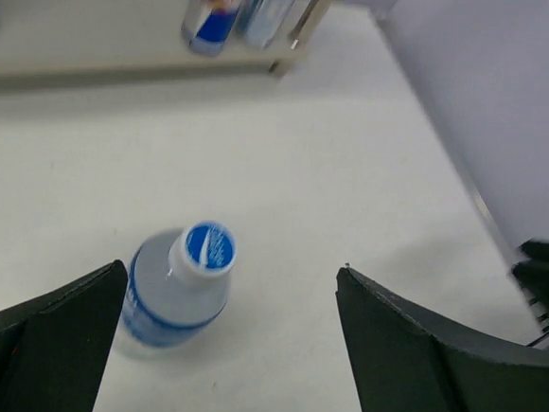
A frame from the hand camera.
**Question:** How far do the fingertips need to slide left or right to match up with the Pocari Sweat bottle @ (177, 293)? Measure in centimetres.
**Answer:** Left by 3.0 cm.

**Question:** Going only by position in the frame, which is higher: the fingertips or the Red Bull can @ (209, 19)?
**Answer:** The Red Bull can @ (209, 19).

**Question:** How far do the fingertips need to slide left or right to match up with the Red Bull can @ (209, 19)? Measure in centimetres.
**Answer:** Left by 3.6 cm.

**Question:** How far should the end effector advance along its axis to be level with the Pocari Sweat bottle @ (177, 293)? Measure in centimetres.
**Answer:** 1.6 cm.

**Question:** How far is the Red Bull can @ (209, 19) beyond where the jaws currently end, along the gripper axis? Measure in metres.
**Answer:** 0.340 m.

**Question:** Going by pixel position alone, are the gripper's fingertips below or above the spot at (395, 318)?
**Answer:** Above.

